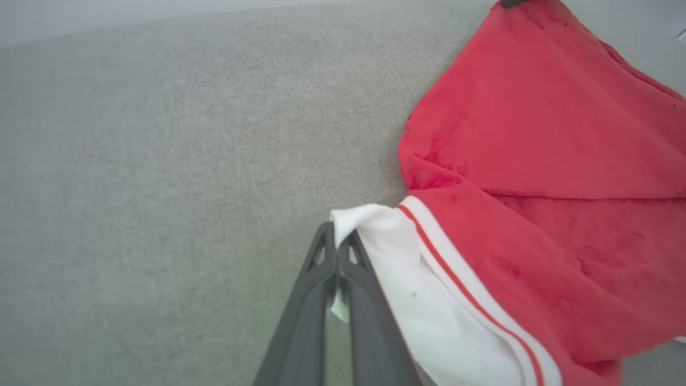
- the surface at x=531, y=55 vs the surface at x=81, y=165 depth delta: 86 mm
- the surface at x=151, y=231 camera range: 158 mm
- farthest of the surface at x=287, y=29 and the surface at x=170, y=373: the surface at x=287, y=29
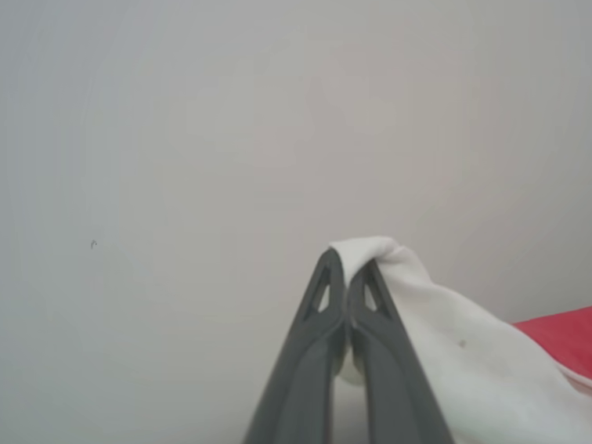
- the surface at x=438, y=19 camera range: 353 mm
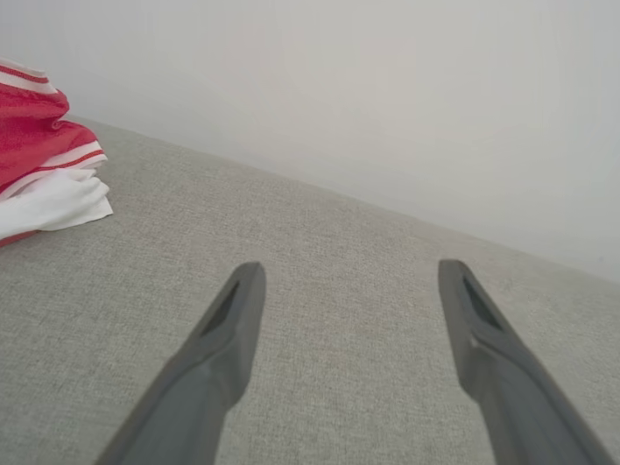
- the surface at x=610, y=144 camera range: 595 mm
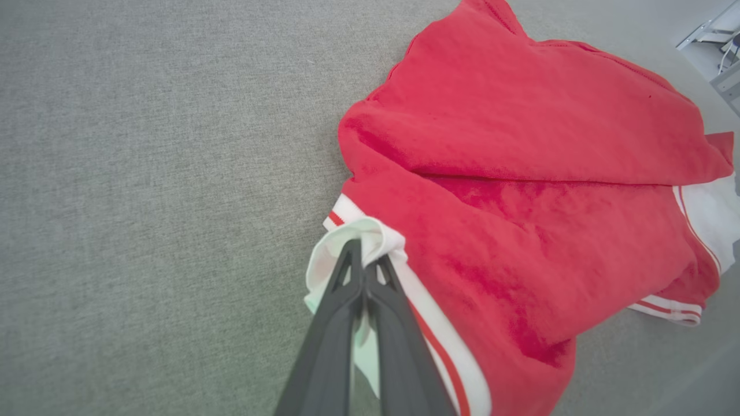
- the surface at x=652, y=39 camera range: 376 mm
